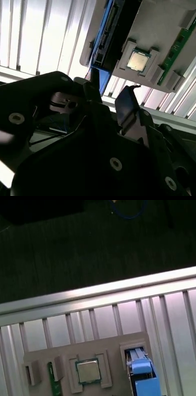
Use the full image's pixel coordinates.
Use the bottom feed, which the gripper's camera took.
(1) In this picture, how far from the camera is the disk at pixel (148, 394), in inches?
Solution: 6.6
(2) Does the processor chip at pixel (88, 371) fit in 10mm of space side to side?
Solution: No
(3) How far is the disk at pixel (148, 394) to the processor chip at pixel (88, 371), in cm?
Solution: 15.9
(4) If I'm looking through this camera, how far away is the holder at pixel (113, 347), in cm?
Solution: 31.9
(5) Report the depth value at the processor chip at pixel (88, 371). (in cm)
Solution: 30.6
